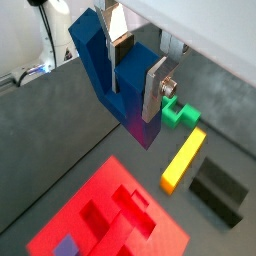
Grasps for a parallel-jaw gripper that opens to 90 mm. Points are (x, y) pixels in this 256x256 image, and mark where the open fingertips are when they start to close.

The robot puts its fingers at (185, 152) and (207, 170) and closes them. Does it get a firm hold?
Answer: No

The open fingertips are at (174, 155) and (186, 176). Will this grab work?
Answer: Yes

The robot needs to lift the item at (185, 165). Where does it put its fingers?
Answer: [[175, 153], [191, 168]]

